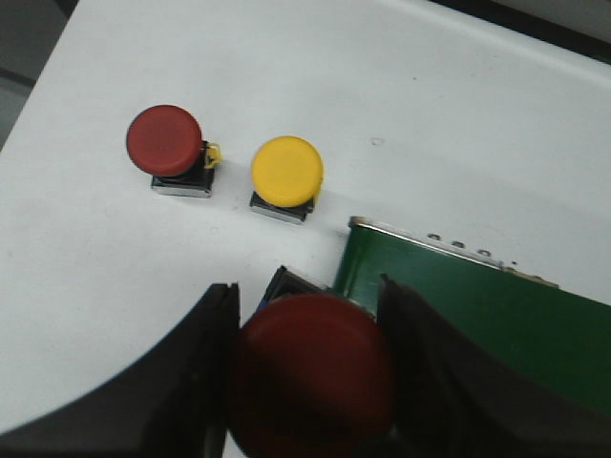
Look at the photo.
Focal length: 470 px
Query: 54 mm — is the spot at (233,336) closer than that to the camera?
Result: No.
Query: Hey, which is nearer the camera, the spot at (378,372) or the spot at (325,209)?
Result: The spot at (378,372).
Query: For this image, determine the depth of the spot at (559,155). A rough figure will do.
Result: 335 mm.
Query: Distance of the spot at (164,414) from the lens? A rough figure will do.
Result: 65 mm.
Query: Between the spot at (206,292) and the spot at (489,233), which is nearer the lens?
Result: The spot at (206,292).
